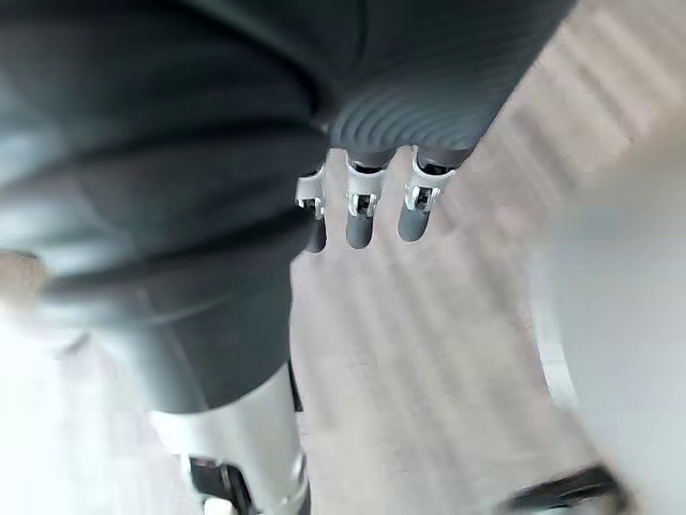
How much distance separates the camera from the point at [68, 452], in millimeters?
929mm
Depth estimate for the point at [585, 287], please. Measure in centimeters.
20.7cm
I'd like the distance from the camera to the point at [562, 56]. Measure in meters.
0.613m
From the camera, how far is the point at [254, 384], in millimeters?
62mm
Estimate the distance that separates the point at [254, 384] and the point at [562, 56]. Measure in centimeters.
83.1cm
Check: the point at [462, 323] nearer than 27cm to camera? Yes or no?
no
